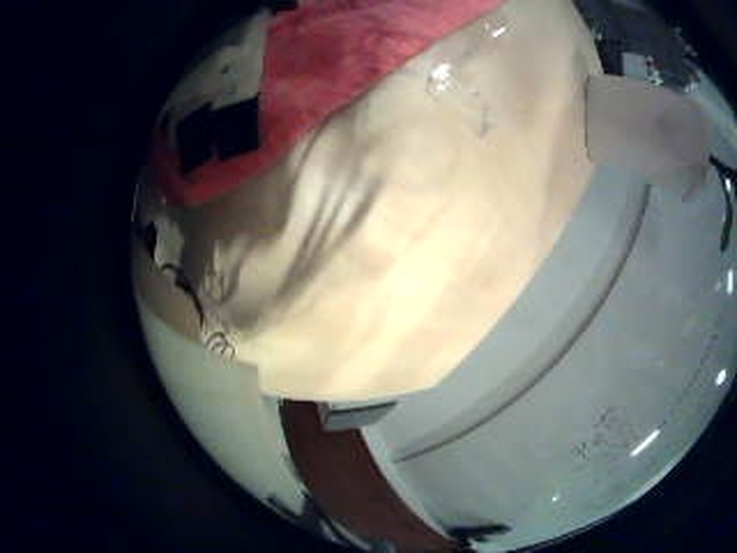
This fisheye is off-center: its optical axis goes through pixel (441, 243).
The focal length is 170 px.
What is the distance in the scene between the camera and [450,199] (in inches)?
4.69

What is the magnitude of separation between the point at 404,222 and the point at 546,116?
0.175 metres

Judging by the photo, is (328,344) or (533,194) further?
(533,194)

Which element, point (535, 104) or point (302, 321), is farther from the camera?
point (535, 104)

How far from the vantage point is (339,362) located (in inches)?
5.24

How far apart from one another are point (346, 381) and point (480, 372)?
681mm

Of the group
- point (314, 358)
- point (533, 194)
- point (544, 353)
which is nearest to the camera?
point (314, 358)

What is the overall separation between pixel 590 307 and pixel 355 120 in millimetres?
775

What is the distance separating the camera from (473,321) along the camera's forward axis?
9.17 inches

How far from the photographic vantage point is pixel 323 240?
0.086m

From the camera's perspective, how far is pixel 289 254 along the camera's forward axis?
0.077 metres

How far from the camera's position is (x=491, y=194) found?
5.46 inches

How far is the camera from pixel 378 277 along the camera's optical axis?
0.117m

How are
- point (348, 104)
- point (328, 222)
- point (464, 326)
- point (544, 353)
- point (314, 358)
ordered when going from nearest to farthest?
1. point (348, 104)
2. point (328, 222)
3. point (314, 358)
4. point (464, 326)
5. point (544, 353)

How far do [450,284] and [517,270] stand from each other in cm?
12.2

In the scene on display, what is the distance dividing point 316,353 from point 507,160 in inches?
9.31

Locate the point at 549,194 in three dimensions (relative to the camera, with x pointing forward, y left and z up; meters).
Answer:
(0.193, -0.136, 0.062)

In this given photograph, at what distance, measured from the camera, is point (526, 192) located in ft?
0.539

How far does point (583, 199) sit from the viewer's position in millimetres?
610

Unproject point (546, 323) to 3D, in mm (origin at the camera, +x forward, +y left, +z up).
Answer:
(561, -400, -307)

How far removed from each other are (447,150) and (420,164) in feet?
0.069

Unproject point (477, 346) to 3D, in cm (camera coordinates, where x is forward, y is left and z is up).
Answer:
(68.5, -15.7, -45.6)
